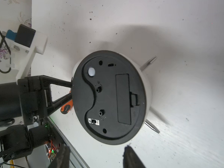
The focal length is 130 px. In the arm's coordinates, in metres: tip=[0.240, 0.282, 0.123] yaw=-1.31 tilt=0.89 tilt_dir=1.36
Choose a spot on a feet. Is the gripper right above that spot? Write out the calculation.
Feet: at (148, 62)
Spot straight below the gripper: (94, 152)
Offset right in the image: about -0.018 m (as if seen from straight overhead; perspective puts the point's pixel right of the landing spot)
Offset up in the image: about 0.067 m
Image right, in the arm's axes = (cos(yaw), sin(yaw)) = (cos(-1.31), sin(-1.31)) = (0.258, -0.966)
Image up, in the arm's axes = (-sin(yaw), cos(yaw)) = (0.966, 0.258)
Move = offset right * image right + offset up * image up = -0.018 * (0.258, -0.966) + 0.067 * (0.966, 0.258) = (0.060, 0.035) m
New position = tip + move = (0.240, 0.282) + (0.060, 0.035) = (0.300, 0.317) m
Distance to move = sqrt(0.060^2 + 0.035^2) = 0.069 m
Lined up (within 0.02 m)? 0.069 >= 0.02, so no
